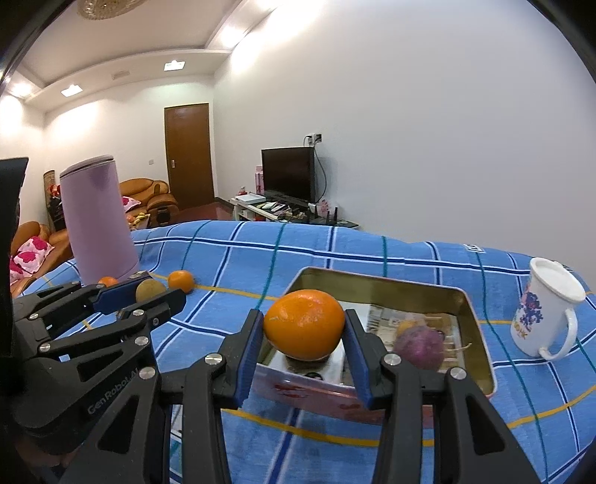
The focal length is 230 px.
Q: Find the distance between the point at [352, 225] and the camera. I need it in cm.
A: About 160.9 centimeters
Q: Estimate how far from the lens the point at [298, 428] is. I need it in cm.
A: About 14.0 centimeters
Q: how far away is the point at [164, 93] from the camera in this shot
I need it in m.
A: About 2.903 meters
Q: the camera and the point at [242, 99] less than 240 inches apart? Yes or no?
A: Yes
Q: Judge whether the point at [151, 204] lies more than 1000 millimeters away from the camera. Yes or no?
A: Yes
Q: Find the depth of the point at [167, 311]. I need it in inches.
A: About 4.9 inches
